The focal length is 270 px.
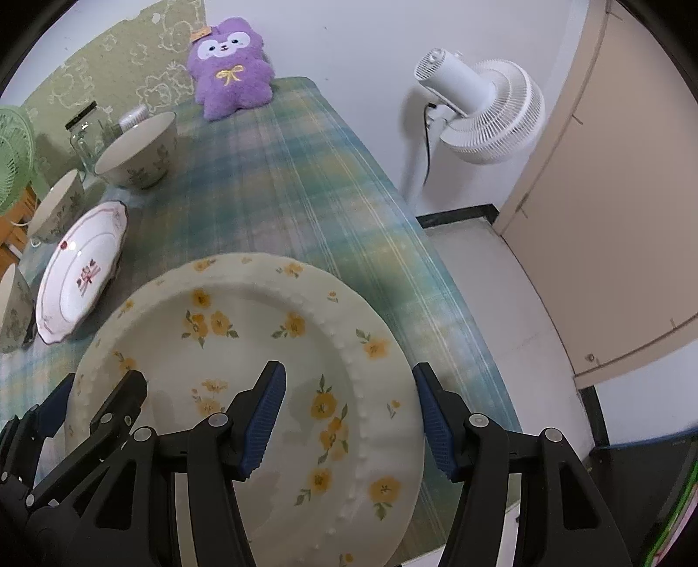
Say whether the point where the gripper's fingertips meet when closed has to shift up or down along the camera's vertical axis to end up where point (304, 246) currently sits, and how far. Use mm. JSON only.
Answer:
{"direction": "up", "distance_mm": 78}

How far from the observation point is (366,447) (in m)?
0.091

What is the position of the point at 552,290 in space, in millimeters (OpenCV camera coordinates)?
(880, -34, 908)

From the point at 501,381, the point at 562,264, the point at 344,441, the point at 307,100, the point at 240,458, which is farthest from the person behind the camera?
the point at 562,264

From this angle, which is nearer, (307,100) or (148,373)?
(148,373)

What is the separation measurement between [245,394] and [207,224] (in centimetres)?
19.5

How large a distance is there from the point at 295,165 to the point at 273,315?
192 mm

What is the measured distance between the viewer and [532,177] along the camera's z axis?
81.4 centimetres

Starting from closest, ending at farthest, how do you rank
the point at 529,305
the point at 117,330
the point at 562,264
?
the point at 117,330, the point at 562,264, the point at 529,305

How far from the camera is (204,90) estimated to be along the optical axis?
28.5 cm

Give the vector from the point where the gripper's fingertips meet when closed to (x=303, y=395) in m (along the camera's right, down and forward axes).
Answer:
(-0.023, 0.013, 0.000)

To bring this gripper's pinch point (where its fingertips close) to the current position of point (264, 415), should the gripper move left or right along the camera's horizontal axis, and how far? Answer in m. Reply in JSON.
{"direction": "left", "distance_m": 0.031}

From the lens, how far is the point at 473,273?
41.04 inches

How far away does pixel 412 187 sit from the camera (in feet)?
2.113

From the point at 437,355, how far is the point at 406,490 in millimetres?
106

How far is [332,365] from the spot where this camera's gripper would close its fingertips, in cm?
1.3

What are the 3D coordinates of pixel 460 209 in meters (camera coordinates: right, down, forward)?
(0.507, -0.400, 1.088)

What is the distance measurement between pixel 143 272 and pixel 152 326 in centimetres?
10.5

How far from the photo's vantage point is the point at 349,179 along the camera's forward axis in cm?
24.9

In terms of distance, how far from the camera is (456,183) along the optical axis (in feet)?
3.029

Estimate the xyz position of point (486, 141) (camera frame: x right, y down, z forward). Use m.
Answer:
(0.268, -0.301, 0.401)

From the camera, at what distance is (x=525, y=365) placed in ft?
2.852

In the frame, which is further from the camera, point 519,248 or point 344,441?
point 519,248

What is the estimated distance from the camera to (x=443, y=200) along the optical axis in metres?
1.008

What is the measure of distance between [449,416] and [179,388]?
0.478 feet

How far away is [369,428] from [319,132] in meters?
0.328

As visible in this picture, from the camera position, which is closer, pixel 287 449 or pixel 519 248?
pixel 287 449
